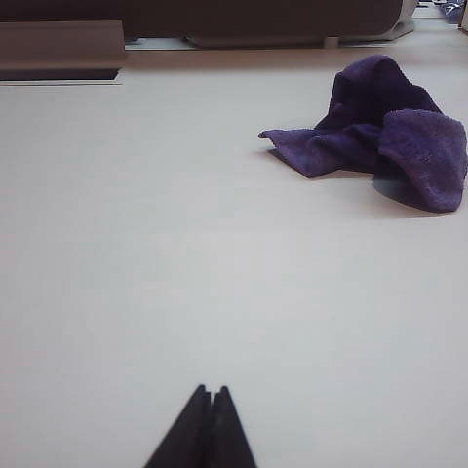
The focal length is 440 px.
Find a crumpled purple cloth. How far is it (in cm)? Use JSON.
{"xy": [381, 131], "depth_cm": 38.8}
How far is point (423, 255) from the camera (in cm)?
31.5
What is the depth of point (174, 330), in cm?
26.2
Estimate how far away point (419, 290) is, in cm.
28.8
